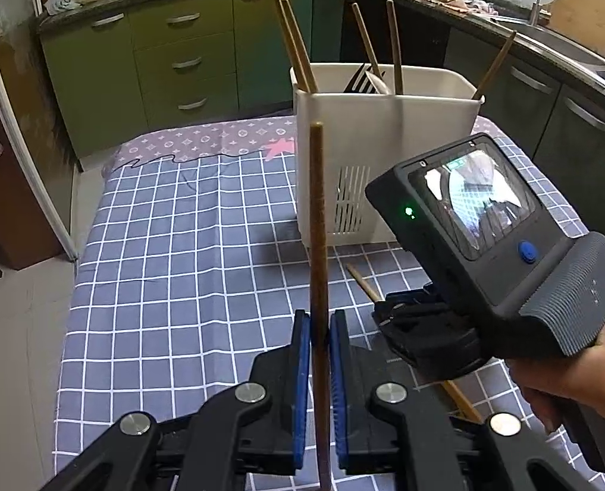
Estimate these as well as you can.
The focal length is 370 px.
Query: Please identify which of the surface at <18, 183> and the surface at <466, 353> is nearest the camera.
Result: surface at <466, 353>
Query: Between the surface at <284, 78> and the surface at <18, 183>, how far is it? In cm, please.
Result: 139.0
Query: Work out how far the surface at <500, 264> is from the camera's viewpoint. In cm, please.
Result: 14.5
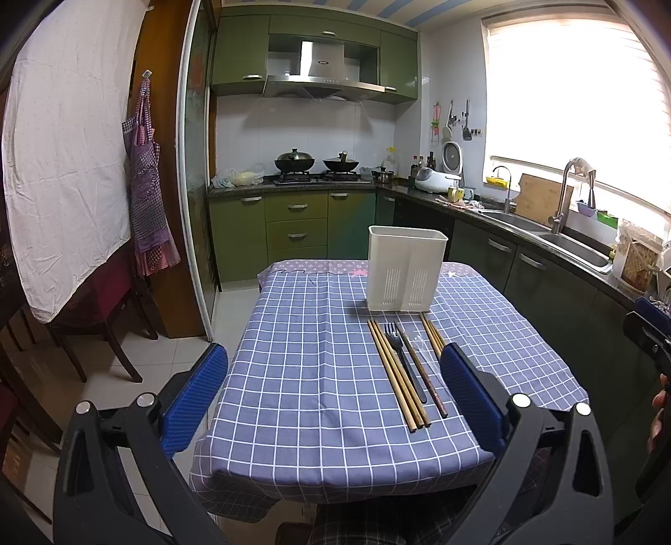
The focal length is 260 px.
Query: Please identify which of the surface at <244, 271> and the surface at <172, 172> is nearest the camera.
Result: surface at <172, 172>
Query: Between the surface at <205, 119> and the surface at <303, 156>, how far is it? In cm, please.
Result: 85.9
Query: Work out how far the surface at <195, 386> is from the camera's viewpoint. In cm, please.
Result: 8.0
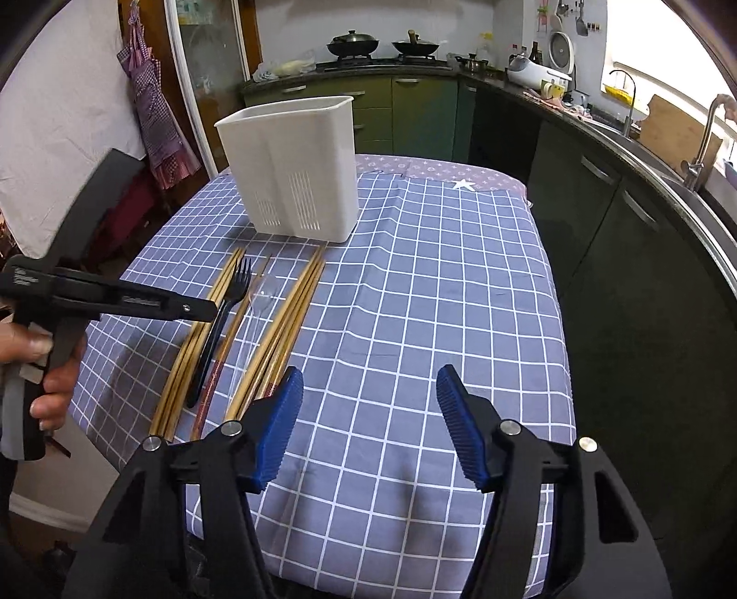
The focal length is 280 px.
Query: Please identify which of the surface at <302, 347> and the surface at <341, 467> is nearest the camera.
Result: surface at <341, 467>
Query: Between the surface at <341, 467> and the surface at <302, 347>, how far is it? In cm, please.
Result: 10.9
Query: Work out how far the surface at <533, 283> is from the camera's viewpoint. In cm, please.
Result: 27.0
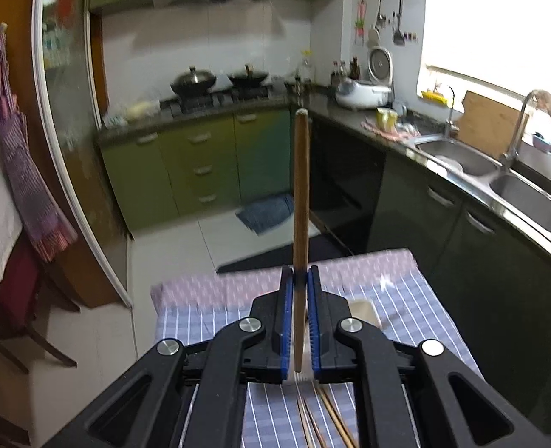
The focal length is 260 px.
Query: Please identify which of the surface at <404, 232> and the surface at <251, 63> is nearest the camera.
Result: surface at <404, 232>
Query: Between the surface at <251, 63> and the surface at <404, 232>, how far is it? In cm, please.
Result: 178.1
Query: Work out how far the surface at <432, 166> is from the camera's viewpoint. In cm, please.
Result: 82.1
